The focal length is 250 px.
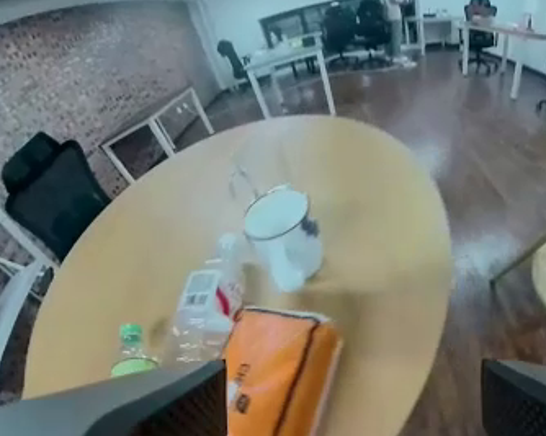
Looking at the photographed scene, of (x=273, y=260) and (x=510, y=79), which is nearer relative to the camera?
(x=273, y=260)

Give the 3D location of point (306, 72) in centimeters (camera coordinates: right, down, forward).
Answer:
(53.4, -302.4, 482.2)

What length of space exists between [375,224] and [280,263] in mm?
158

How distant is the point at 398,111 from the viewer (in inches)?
87.63

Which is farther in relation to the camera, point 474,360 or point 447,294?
point 474,360

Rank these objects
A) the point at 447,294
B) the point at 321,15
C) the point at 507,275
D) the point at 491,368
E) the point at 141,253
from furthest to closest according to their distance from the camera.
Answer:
the point at 321,15, the point at 507,275, the point at 141,253, the point at 447,294, the point at 491,368

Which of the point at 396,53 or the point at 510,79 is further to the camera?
the point at 396,53

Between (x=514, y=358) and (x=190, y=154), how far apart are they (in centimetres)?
135.6

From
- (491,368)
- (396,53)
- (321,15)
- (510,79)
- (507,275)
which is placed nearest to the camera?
(491,368)

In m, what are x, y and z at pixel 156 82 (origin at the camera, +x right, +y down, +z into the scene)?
(-1.938, -2.100, 3.798)

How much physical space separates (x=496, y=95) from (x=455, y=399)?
10.204ft

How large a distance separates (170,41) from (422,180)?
5.495 m

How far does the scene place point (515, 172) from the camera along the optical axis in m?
1.097

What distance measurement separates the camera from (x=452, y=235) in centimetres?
101.1

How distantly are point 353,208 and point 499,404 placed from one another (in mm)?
324

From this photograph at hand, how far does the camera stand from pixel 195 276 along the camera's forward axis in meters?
0.311

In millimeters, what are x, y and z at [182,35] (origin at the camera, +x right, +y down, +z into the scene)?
(-2037, -3613, 4600)

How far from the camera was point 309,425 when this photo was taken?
0.155 m

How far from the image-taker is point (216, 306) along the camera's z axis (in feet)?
0.876

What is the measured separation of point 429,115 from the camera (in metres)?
1.988

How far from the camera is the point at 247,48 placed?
17.108ft

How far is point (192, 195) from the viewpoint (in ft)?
2.029

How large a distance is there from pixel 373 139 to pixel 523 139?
195.3cm
